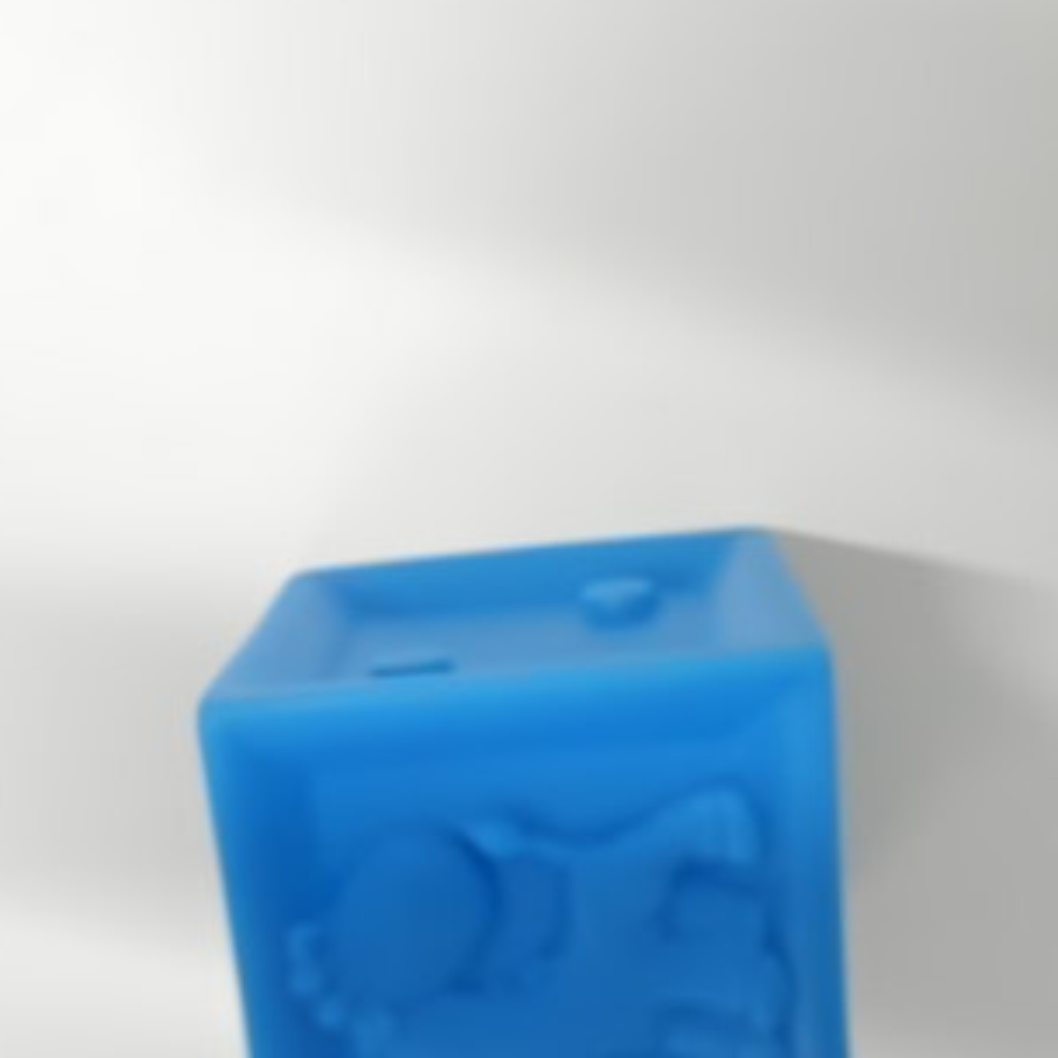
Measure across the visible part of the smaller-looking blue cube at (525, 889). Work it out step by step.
True span ≈ 5.1 cm
Opposite edges: (232, 916), (837, 861)
Span in pixels = √((837 − 232)² + (916 − 861)²) = 607 px
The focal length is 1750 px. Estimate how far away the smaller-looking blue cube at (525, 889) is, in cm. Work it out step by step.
Depth = focal length × true span / span in pixels = 1750 × 5.1 / 607 = 14.7 cm
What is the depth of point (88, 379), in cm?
18.8
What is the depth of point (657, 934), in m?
0.150
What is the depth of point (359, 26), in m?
0.178
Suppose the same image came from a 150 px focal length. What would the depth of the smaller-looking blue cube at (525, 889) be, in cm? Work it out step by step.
Depth = focal length × true span / span in pixels = 150 × 5.1 / 607 = 1.3 cm
